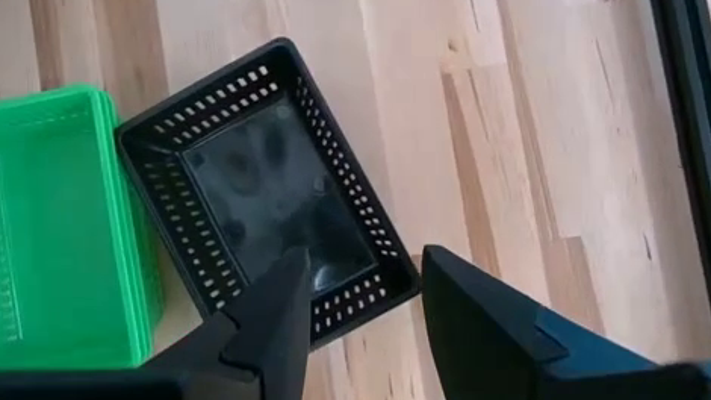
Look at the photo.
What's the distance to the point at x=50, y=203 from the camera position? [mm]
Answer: 312 mm.
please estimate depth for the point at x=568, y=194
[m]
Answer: 0.324 m.
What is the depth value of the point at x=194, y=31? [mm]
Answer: 320 mm.
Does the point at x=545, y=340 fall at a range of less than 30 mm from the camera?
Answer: No.
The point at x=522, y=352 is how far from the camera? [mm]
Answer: 65 mm.
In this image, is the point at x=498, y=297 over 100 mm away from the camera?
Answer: No.
